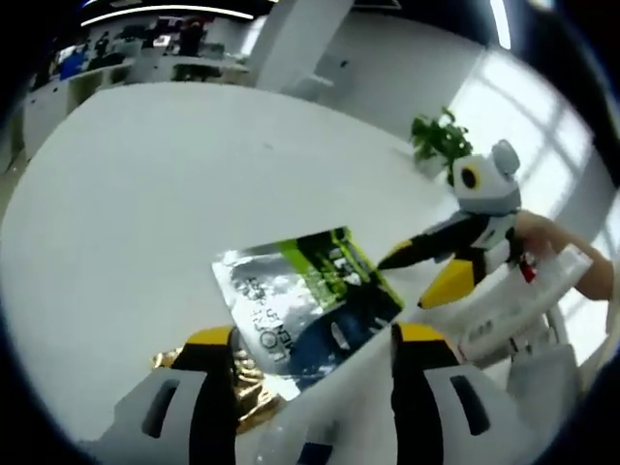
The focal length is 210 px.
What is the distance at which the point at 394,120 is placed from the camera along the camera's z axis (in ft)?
7.27

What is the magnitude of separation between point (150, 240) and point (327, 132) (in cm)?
54.5

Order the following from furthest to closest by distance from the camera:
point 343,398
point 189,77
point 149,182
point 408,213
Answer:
1. point 189,77
2. point 408,213
3. point 149,182
4. point 343,398

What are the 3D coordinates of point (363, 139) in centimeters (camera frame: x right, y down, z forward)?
(18.7, -35.7, 72.1)

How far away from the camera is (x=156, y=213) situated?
0.15 meters

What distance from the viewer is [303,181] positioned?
0.941ft

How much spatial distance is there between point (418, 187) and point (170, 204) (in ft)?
2.11

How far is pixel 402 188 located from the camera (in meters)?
0.48

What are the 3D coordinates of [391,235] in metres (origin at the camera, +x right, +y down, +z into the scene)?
(0.113, 0.006, 0.290)

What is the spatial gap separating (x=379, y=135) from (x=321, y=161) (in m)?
0.88

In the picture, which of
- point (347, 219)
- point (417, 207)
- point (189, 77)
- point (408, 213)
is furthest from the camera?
point (189, 77)

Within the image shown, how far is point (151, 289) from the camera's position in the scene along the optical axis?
10.6 centimetres

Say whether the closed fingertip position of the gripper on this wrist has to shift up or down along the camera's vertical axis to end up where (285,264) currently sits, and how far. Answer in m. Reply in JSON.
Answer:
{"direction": "up", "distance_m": 0.022}

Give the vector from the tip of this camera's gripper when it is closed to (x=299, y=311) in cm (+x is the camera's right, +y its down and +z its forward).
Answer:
(-0.9, 1.0, 2.6)

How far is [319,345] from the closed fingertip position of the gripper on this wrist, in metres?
0.04

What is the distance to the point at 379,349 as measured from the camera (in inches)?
5.93

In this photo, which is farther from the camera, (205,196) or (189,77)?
(189,77)

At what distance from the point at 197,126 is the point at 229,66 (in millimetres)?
2081

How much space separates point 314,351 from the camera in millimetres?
131

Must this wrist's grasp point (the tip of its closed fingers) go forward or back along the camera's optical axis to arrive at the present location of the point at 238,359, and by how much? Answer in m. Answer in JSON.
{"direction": "back", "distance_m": 0.019}

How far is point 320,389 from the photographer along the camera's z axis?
0.365 ft

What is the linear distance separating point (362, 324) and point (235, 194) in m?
0.18

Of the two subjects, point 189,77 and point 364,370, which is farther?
point 189,77

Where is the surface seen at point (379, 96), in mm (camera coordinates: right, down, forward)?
(857, -1814, 2229)

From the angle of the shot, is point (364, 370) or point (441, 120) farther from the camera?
point (441, 120)

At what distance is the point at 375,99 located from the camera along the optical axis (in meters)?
2.28

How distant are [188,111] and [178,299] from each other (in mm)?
397
